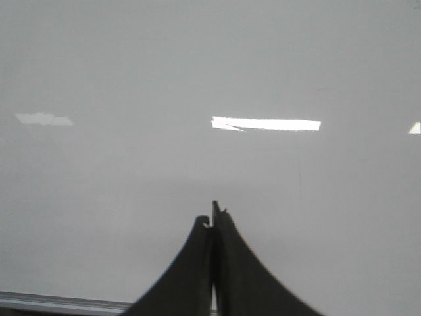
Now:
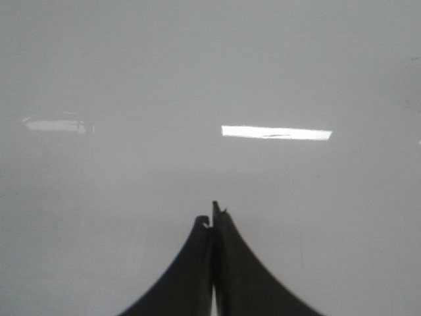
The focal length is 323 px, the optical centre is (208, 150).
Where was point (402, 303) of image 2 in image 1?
[412, 227]
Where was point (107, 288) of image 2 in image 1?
[78, 224]
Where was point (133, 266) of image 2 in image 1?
[107, 199]
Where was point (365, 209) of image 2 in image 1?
[369, 123]
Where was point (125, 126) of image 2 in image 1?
[96, 40]
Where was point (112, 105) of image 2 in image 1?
[81, 16]
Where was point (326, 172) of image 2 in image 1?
[325, 84]
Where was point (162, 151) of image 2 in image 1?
[138, 67]
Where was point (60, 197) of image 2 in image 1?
[23, 124]
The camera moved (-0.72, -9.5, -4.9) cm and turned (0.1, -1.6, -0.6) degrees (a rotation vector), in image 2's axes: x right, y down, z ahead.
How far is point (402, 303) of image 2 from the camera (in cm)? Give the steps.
Match in image 1: (412, 227)
Lens distortion: small
With the camera's turn undone = (412, 227) rotated by (-0.1, 1.6, 0.6) degrees = (424, 231)
Shift in y = 231 − 303 = -72 px
Pixels from centre = 231 − 150 = 81 px
Depth = (focal length × move down − pixels from centre × move ahead) / shift = (323 × (-9.5) − 81 × (-4.9)) / (-72) = (-3068.5 − (-396.9)) / (-72) = -2671.6 / (-72) = 37.1 cm
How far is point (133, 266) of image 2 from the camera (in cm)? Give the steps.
Match in image 1: (107, 199)
Lens distortion: small
With the camera's turn undone = (107, 199) rotated by (-0.1, 1.6, 0.6) degrees = (116, 198)
Shift in y = 198 − 266 = -68 px
Pixels from centre = 198 − 150 = 48 px
Depth = (focal length × move down − pixels from centre × move ahead) / shift = (323 × (-9.5) − 48 × (-4.9)) / (-68) = (-3068.5 − (-235.2)) / (-68) = -2833.3 / (-68) = 41.7 cm
